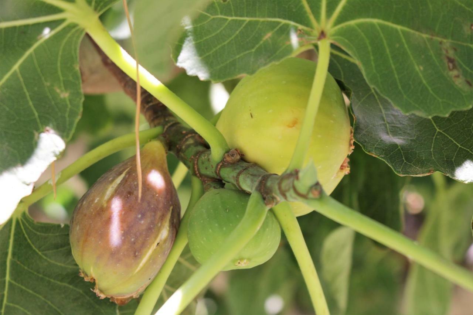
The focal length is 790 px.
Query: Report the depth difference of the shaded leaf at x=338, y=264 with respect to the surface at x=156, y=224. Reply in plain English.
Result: With the surface at x=156, y=224 set to zero depth, the shaded leaf at x=338, y=264 sits at 175 millimeters.
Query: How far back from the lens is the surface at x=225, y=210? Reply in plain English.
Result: The scene depth at the surface at x=225, y=210 is 276 millimeters.
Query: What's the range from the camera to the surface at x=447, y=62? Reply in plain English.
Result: The distance from the camera to the surface at x=447, y=62 is 280 millimeters.
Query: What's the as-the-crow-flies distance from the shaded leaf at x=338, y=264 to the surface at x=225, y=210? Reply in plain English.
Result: Measured in 3D, the distance from the shaded leaf at x=338, y=264 to the surface at x=225, y=210 is 200 millimeters.
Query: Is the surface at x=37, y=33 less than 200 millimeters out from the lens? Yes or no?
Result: No.
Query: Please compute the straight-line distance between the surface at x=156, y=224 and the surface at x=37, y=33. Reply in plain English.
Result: Between the surface at x=156, y=224 and the surface at x=37, y=33, the distance is 87 millimeters.
